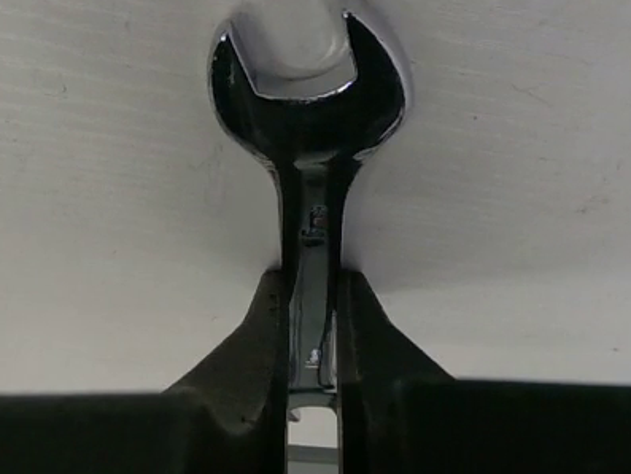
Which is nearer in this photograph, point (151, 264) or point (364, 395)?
point (364, 395)

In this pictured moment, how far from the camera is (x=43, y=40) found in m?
0.091

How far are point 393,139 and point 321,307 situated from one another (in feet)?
0.148

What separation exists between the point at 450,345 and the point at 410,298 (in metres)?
0.030

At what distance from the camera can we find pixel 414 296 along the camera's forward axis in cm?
15.1

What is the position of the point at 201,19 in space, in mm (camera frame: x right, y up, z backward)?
(-17, 31, -88)

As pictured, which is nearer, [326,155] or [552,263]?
[326,155]

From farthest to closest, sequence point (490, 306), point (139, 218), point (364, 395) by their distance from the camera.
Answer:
1. point (490, 306)
2. point (139, 218)
3. point (364, 395)

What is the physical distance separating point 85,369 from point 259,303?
93 millimetres

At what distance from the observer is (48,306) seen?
157mm

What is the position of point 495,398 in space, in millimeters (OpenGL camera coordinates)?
(10, -9, -34)

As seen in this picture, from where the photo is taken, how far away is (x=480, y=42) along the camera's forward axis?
9.0cm

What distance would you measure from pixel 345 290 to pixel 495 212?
3.3 cm

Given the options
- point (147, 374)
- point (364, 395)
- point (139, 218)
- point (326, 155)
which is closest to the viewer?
point (364, 395)

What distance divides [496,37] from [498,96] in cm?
1.2

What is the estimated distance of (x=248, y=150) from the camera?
104mm

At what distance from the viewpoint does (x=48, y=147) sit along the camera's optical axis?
0.110 m

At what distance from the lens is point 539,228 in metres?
0.128

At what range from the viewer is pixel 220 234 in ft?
0.430

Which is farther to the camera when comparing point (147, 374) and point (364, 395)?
point (147, 374)

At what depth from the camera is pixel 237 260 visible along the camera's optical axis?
0.139m

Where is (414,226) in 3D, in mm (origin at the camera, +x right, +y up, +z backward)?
(20, 2, -128)

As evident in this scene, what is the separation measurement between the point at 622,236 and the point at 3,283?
0.458 feet
